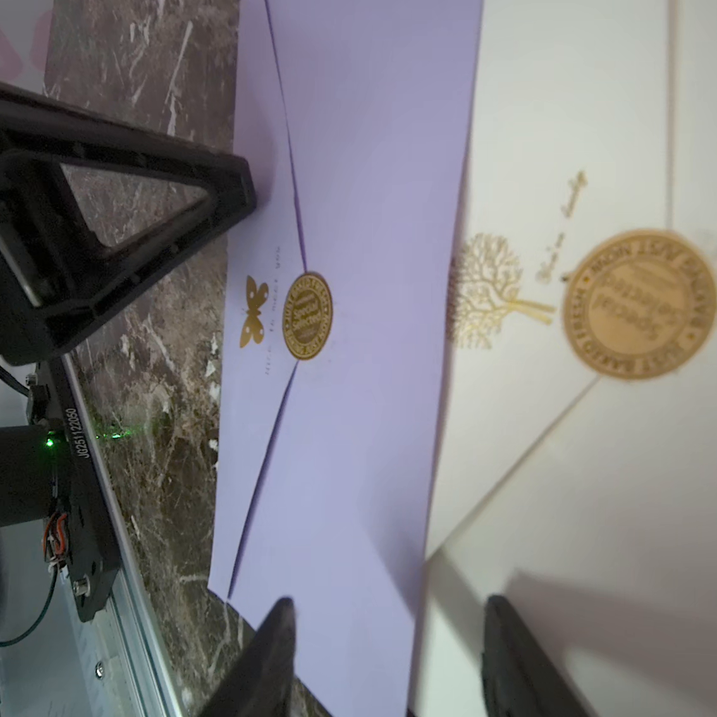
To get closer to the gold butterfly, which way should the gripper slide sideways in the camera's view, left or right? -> left
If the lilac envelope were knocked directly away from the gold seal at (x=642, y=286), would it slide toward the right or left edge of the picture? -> left
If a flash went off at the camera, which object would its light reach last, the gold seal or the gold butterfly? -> the gold butterfly
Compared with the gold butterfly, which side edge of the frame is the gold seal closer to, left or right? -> right
